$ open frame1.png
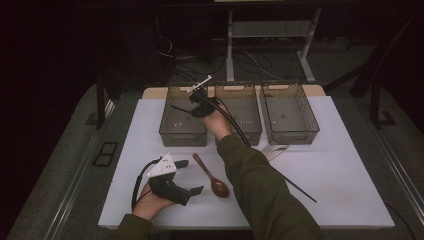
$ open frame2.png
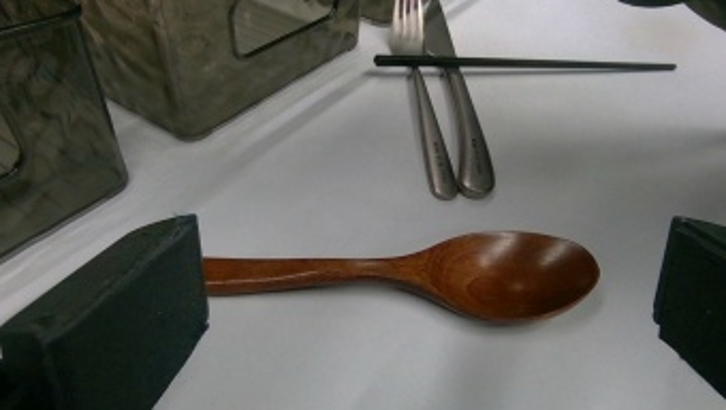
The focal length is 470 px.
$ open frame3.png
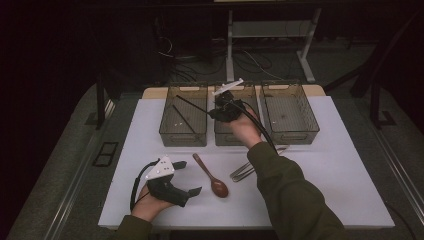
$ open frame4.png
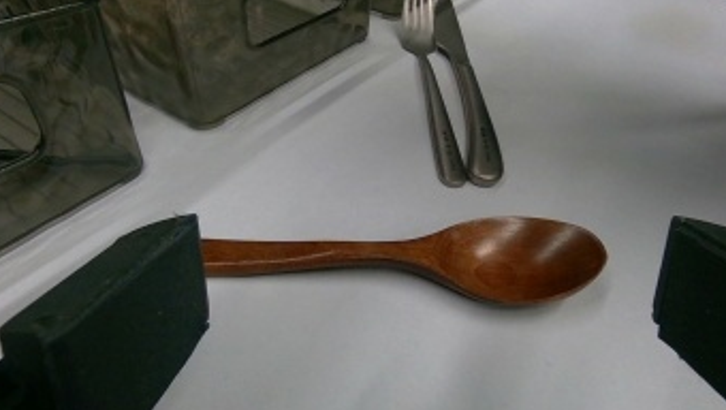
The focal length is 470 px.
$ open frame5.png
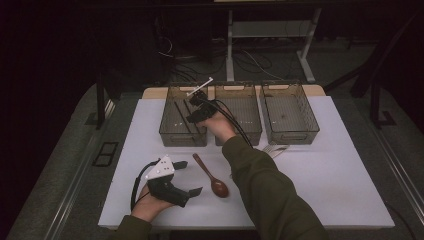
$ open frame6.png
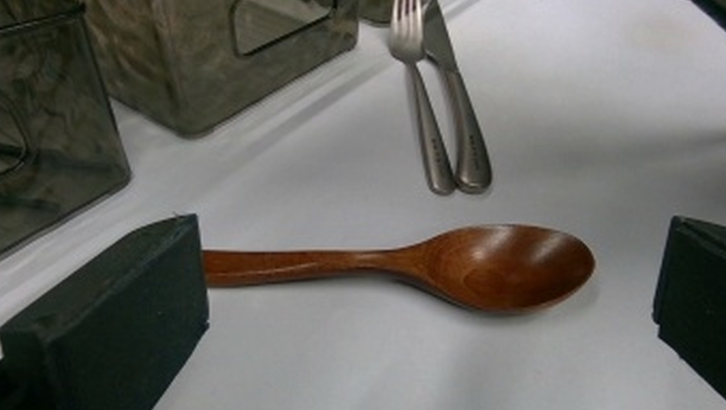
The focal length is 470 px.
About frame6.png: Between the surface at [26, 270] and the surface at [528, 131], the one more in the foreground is the surface at [26, 270].
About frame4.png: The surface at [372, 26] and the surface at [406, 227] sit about 0.19 m from each other.
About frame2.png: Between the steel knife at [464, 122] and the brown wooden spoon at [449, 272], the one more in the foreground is the brown wooden spoon.
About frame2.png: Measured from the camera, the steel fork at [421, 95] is 0.27 m away.
